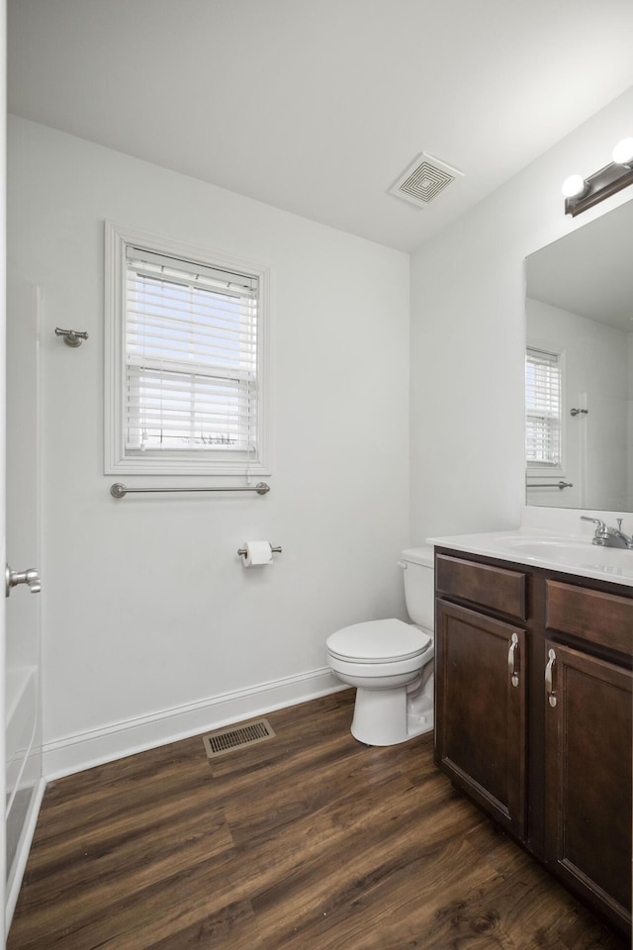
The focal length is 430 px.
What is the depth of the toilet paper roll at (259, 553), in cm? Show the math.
Edges: (242, 557), (272, 557)
Real span: about 14.3 cm
Apparent span = 272 - 242 = 30 px
Distance = focal length * real span / apparent span = 430 * 14.3 / 30 = 205.0 cm
